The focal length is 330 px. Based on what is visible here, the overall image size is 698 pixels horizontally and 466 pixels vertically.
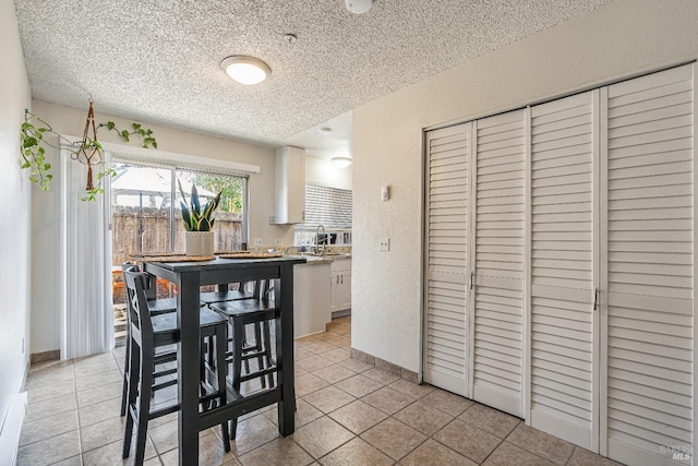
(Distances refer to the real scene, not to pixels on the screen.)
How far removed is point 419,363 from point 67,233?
3431mm

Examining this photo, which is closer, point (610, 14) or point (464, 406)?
point (610, 14)

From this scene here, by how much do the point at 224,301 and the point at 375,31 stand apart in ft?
6.53

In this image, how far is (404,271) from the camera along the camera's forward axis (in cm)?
271

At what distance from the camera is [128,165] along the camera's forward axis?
3.69 m

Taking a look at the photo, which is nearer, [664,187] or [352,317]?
[664,187]

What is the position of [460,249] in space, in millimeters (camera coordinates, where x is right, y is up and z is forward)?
(822, -120, 2400)

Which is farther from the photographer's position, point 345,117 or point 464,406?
point 345,117

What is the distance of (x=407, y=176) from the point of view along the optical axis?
8.85 feet

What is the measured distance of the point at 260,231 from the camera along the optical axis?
15.4ft

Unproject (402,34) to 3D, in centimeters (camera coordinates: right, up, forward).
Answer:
(33, 123, 202)

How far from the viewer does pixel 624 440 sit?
66.2 inches

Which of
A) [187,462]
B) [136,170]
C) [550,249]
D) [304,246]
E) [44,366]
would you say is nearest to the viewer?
[187,462]

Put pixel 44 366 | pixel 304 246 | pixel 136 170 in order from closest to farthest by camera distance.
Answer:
pixel 44 366 < pixel 136 170 < pixel 304 246

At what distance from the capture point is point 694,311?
4.92 feet

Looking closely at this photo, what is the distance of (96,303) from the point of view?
10.6 ft

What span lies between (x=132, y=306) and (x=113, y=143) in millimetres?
2547

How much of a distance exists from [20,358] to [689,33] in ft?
14.5

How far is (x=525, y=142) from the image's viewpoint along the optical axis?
6.81 ft

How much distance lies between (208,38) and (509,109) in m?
1.99

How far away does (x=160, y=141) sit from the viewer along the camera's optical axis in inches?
149

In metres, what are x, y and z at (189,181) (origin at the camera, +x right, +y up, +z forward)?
(-2.02, 0.65, 4.12)

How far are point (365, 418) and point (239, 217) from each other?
3305 millimetres
